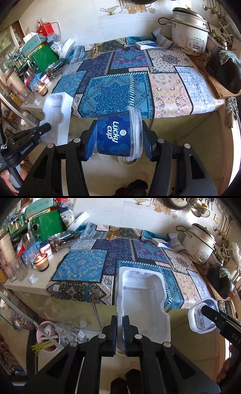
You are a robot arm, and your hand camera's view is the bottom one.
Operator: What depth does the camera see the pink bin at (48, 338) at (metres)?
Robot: about 0.603 metres
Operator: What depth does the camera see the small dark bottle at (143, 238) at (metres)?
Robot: about 0.489 metres
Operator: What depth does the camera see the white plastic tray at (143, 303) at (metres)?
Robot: about 0.134 metres
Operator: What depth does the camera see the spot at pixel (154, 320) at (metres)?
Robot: about 0.125 metres
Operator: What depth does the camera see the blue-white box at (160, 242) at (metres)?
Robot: about 0.476 metres
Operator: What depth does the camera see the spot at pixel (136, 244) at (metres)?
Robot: about 0.458 metres
